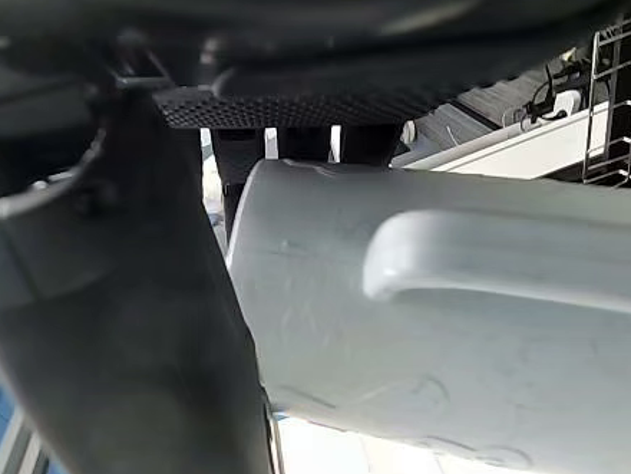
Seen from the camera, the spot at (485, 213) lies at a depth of 7.7 cm.
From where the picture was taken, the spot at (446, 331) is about 7.5 cm away.
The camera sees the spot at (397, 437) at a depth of 8.3 cm.
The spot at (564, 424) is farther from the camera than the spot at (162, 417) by 2.0 cm.
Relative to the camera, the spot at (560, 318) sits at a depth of 7.3 cm.
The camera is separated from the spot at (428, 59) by 5.4 cm.
